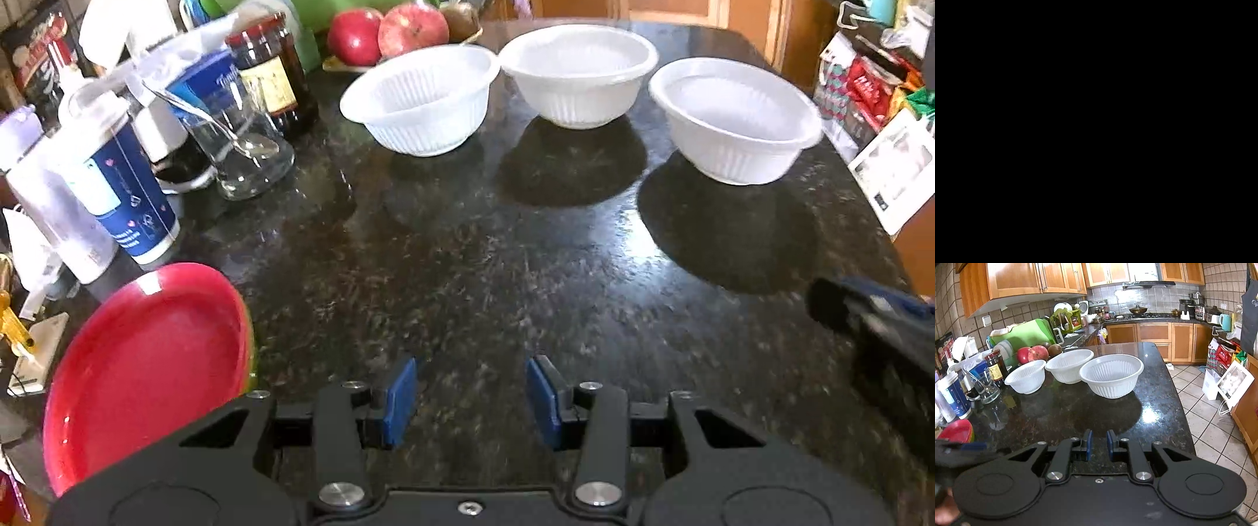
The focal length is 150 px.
### distance camera the surface at (1028, 406)
328 mm

### The surface at (1184, 389) is how far from the camera?
1870 mm

### What is the distance between the camera and the surface at (1177, 311)?
2230 mm

### Distance from camera to the surface at (1151, 391): does it exceed 470 mm?
No

### Looking at this photo, what's the depth of the surface at (986, 336)?
870 mm

### Depth check: which is nearer the camera, the surface at (1153, 393) or the surface at (1007, 442)?
The surface at (1007, 442)

